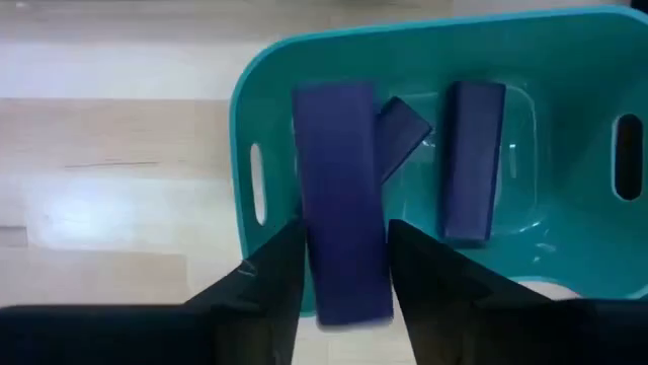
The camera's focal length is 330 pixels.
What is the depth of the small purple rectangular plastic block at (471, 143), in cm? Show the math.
True size: about 7.7 cm
Edge pixels: (462, 238), (477, 82)
Apparent size = sqrt((477 - 462)^2 + (238 - 82)^2) = 157 px
Distance = focal length * true size / apparent size = 330 * 7.7 / 157 = 16.2 cm
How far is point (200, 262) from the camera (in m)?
0.19
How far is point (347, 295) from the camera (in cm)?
10.2
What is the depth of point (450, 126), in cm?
16.6
